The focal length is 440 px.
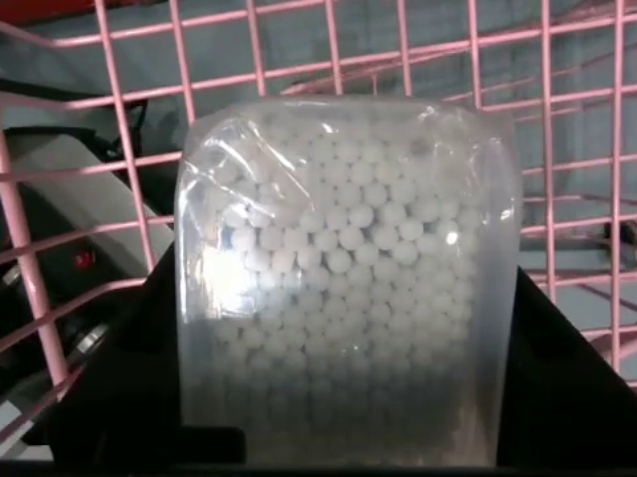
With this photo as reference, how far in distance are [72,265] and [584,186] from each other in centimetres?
80.2

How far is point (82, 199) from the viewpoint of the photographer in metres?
0.556

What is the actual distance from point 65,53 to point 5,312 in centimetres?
47.1

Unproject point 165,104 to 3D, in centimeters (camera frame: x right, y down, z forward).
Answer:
(-27.4, -23.9, 75.6)

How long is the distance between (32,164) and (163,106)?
265 millimetres

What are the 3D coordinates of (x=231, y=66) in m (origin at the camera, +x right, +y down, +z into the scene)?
(-0.154, -0.300, 0.752)

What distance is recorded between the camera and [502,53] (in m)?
0.730

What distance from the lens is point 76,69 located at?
2.517ft

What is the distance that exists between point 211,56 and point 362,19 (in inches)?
10.54

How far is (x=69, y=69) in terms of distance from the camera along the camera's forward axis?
0.768 m

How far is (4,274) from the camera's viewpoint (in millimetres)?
611

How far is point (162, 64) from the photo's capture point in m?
0.754

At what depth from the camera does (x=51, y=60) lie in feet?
2.515

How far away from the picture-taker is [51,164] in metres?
0.548

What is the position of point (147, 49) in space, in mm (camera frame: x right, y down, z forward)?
(-303, -334, 750)

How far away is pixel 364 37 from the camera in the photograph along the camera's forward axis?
0.751m
